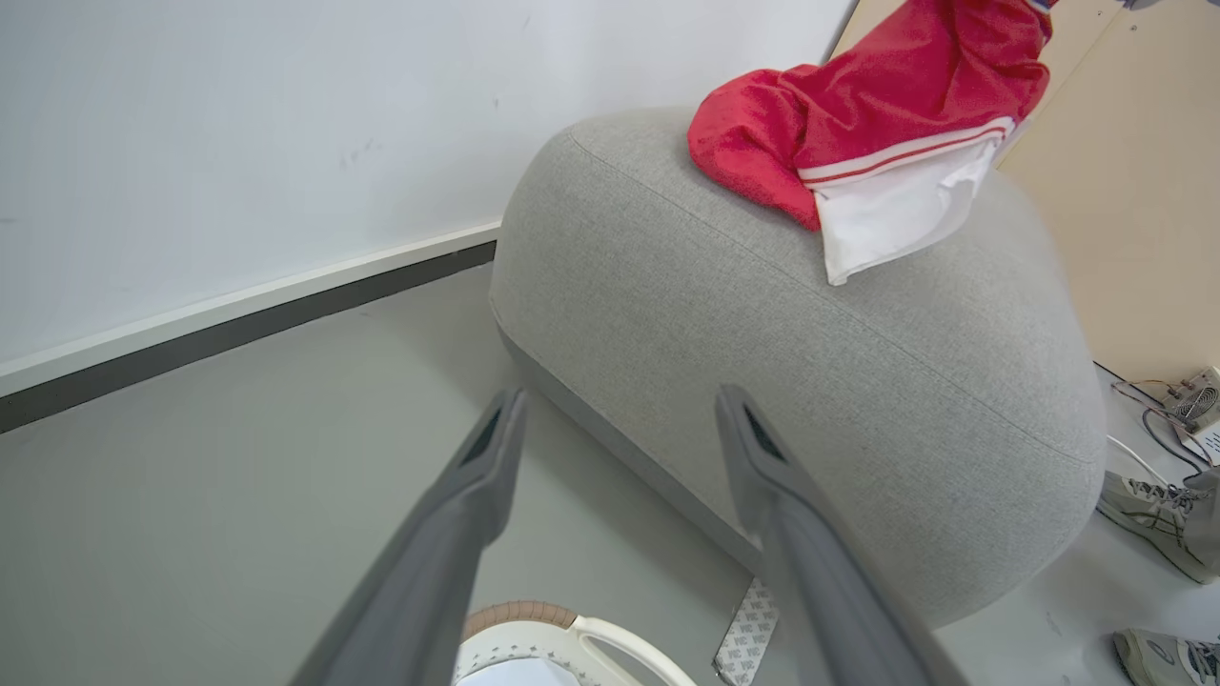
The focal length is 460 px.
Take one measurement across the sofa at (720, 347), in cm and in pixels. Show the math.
Real size ≈ 54.0 cm
Endpoints: (490, 299), (1105, 427)
Size in the image = √((1105 - 490)² + (427 - 299)²) = 628 px
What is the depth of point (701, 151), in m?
0.377
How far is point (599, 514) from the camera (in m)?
0.524
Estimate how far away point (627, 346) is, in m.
0.415
